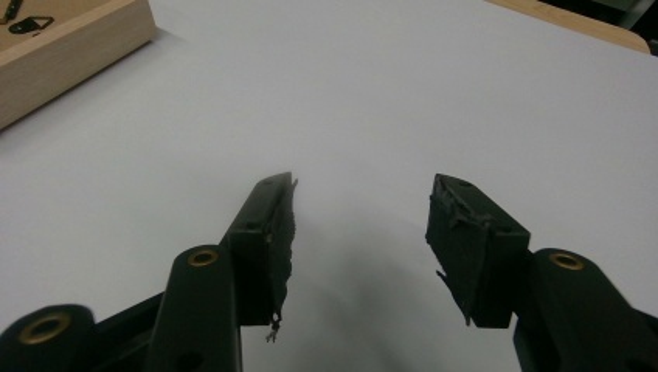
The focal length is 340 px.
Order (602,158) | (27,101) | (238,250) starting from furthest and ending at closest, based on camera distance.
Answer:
(602,158)
(27,101)
(238,250)

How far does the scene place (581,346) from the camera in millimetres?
48

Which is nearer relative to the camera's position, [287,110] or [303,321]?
[303,321]

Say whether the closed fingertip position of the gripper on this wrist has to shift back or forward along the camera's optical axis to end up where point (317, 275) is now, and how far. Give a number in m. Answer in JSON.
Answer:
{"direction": "forward", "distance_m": 0.032}

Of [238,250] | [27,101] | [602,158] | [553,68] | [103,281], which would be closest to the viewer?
[238,250]

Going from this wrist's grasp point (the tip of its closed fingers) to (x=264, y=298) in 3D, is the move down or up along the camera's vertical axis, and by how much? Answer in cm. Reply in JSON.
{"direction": "down", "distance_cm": 1.9}

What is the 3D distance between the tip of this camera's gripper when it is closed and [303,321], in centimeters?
5.5

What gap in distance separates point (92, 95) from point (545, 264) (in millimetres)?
224

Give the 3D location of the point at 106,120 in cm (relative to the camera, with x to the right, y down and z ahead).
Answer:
(-11.8, -3.5, 17.9)

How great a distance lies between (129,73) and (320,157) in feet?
0.420

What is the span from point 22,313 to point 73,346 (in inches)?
4.14

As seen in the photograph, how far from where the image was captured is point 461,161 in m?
0.193

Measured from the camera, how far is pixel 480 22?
0.959 feet

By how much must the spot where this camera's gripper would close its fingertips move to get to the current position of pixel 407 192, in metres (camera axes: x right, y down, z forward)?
(0.032, -0.003, 0.063)

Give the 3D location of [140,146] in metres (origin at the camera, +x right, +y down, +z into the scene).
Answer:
(-0.096, -0.020, 0.172)

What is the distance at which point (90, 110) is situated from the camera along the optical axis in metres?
0.181

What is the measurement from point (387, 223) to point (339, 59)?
130 millimetres

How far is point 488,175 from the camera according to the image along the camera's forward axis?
0.620 feet

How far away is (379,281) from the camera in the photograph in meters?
0.146

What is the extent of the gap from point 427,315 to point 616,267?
0.344 feet

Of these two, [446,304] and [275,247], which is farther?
[446,304]

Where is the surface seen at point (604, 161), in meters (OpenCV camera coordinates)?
(0.171, -0.015, 0.208)

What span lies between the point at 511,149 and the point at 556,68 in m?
0.114

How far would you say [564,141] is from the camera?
0.214 metres

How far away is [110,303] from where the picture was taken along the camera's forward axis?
0.420ft

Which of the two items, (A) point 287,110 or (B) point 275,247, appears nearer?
(B) point 275,247

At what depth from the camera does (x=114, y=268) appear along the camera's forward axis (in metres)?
0.135
